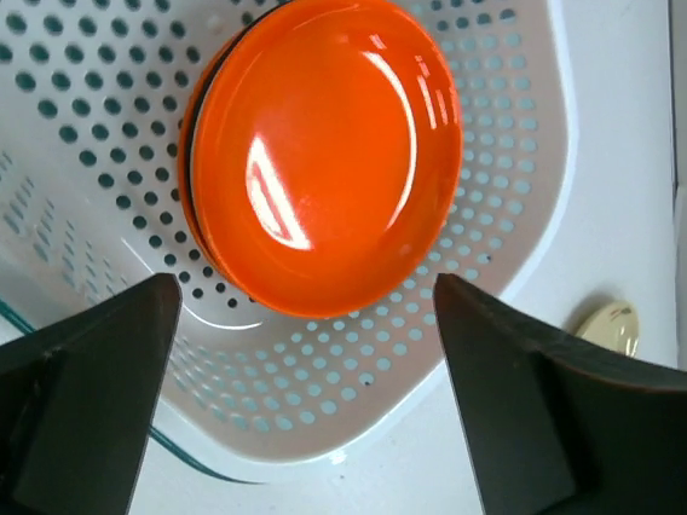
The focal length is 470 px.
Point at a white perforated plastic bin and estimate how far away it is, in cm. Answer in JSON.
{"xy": [414, 343], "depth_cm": 24.0}
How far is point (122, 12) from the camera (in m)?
0.194
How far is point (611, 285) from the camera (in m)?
0.499
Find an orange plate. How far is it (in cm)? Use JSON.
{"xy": [325, 152], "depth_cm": 22.9}
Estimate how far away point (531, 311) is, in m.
0.424
